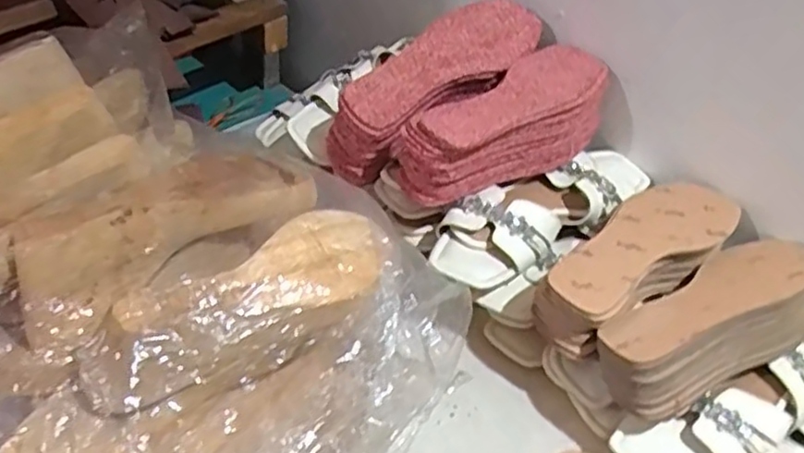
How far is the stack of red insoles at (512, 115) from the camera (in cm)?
70.3
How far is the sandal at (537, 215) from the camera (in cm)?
70.4
